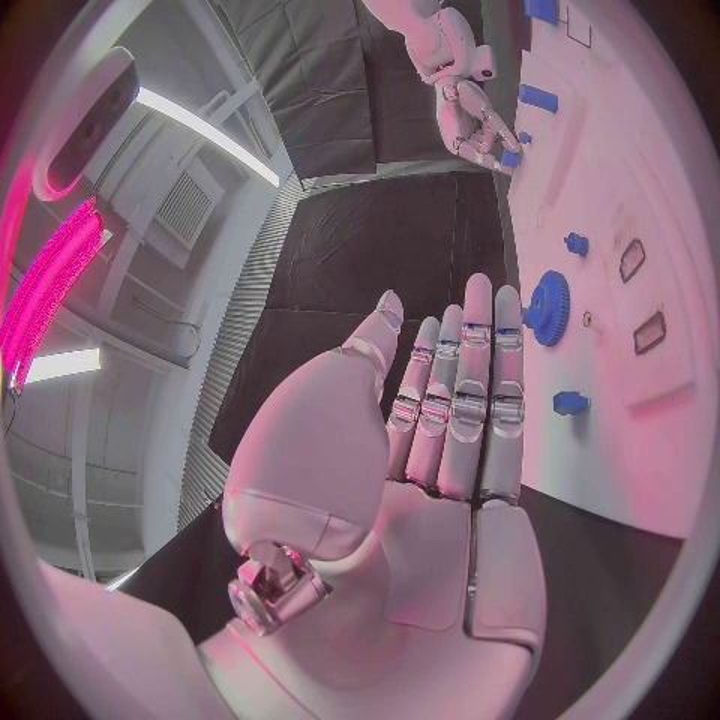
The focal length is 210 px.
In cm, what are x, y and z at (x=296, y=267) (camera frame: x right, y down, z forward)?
(-39.5, -44.5, 109.3)

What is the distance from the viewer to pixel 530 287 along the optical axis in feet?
0.675

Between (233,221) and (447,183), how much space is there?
6.376 ft

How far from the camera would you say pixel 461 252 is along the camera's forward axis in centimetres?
70.8

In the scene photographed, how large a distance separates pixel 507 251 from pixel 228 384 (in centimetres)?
138.8

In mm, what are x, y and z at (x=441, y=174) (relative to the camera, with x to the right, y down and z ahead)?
(420, -815, 870)

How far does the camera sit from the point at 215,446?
3.243 ft

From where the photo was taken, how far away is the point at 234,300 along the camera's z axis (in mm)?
1352

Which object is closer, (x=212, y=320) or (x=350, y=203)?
(x=350, y=203)

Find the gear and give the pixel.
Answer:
(548, 308)

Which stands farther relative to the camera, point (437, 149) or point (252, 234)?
point (252, 234)

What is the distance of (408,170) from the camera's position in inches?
38.16

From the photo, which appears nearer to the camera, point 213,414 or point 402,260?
point 402,260

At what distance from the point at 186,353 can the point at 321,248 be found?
1427mm

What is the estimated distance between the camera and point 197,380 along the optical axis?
1311 millimetres

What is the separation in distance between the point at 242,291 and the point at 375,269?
108.8 centimetres

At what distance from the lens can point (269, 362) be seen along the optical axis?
995 mm

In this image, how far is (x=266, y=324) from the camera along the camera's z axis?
1080 millimetres
